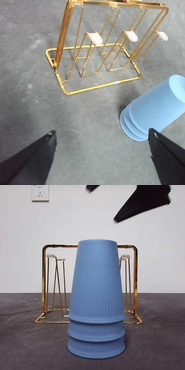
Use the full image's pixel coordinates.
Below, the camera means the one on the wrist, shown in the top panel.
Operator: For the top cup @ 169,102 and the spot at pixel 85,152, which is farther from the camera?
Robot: The spot at pixel 85,152
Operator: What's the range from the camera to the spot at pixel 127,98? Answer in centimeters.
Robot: 43.0 cm
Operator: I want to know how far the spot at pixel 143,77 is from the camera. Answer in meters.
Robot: 0.489 m
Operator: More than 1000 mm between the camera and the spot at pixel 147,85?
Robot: No
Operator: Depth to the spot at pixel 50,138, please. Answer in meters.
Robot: 0.111 m
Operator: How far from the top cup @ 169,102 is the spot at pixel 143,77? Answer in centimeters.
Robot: 22.0 cm
